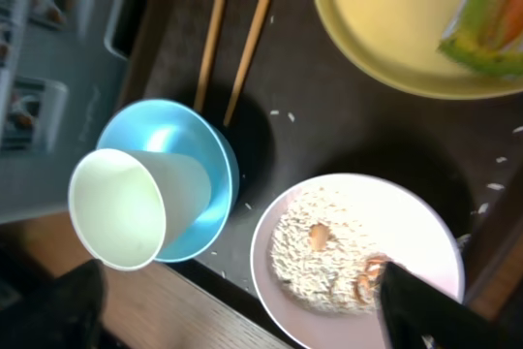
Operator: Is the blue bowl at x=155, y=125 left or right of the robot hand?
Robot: left
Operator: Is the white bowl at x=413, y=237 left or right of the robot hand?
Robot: right
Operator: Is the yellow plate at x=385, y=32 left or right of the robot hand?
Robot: right
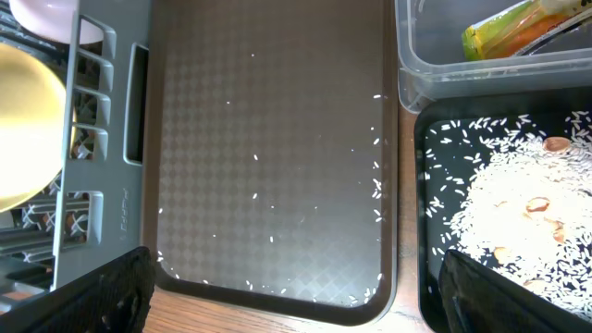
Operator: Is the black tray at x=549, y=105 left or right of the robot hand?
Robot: right
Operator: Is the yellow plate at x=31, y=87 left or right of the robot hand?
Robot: left
